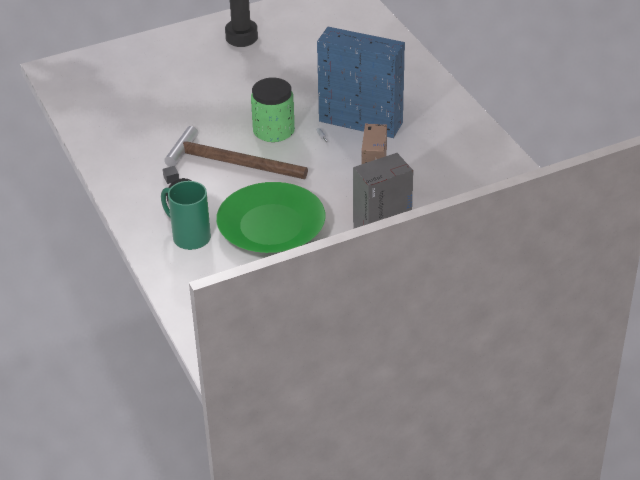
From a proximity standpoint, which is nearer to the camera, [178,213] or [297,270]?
[297,270]

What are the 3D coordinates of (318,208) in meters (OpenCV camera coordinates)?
(-0.003, -0.061, 2.698)

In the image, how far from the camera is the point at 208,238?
265.6 centimetres

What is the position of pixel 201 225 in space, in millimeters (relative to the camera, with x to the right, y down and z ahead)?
(-223, -27, 2617)

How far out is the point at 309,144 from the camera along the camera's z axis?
288.5 centimetres

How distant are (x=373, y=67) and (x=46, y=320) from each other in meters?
1.163

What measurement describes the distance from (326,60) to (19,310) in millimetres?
1143

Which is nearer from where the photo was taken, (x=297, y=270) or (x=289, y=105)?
(x=297, y=270)

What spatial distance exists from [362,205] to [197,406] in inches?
34.33

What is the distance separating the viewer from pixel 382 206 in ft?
8.440

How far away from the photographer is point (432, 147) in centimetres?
286.9

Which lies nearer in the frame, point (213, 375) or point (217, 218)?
point (213, 375)

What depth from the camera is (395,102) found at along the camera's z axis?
9.319ft

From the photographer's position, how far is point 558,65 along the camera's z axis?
4245mm

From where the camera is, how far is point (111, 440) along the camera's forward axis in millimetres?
3161

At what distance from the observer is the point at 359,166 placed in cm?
256.3

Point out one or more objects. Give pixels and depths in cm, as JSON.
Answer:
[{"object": "box", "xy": [381, 189], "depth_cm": 254.4}, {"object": "hammer", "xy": [229, 156], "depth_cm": 282.4}]

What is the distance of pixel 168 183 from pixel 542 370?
0.826 meters
